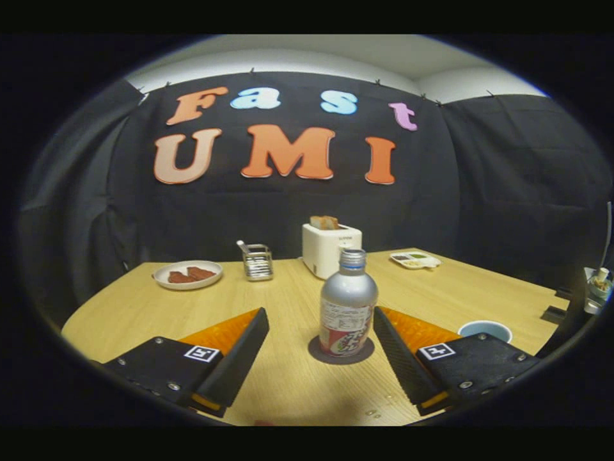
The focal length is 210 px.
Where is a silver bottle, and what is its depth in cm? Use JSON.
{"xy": [348, 307], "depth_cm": 19.6}
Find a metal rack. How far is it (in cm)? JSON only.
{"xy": [256, 262], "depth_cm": 46.8}
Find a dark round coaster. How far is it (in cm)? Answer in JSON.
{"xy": [341, 358], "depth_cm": 22.1}
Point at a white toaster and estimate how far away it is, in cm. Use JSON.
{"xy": [329, 248], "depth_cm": 46.3}
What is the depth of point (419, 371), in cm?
6.6
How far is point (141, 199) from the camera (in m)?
0.530
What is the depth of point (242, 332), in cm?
11.0
